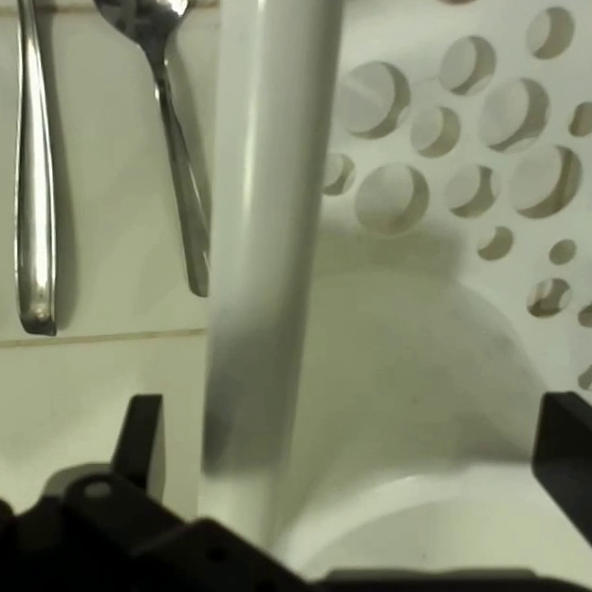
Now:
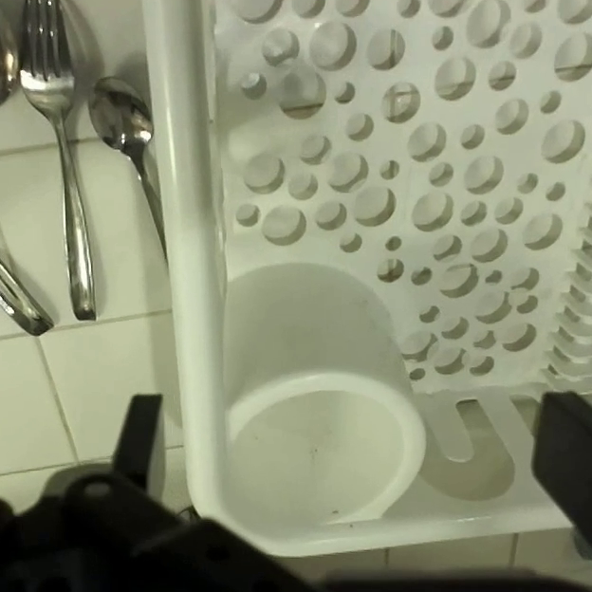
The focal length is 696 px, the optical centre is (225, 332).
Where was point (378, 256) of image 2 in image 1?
[533, 271]
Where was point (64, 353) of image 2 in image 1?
[0, 387]
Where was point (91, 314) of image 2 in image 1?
[49, 326]
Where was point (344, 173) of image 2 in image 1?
[500, 120]
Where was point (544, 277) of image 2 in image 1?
out of view
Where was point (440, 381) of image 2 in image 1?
hidden
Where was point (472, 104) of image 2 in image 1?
out of view
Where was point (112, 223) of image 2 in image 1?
[100, 167]
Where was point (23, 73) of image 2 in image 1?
out of view
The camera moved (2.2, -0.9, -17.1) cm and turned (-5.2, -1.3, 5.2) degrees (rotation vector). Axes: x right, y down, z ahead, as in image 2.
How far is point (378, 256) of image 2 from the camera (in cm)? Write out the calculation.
Same point in image 1: (533, 271)
Lens distortion: small
With the camera's turn undone = (533, 271) rotated by (5.2, 1.3, -5.2) degrees = (547, 177)
Disparity in x = 547 - 378 = 169 px
Pixels from centre = 547 - 225 = 322 px
Depth = (focal length * move right - pixels from centre * move ahead) / disparity = (696 * 2.2 - 322 * (-17.1)) / 169 = (1531.2 - (-5506.2)) / 169 = 7037.4 / 169 = 41.6 cm
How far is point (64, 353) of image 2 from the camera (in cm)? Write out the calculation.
Same point in image 1: (0, 387)
Lens distortion: small
With the camera's turn undone = (0, 387) rotated by (5.2, 1.3, -5.2) degrees = (21, 343)
Disparity in x = 21 - 64 = -43 px
Pixels from centre = 21 - 225 = -204 px
Depth = (focal length * move right - pixels from centre * move ahead) / disparity = (696 * 2.2 - (-204) * (-17.1)) / (-43) = (1531.2 - 3488.4) / (-43) = -1957.2 / (-43) = 45.5 cm
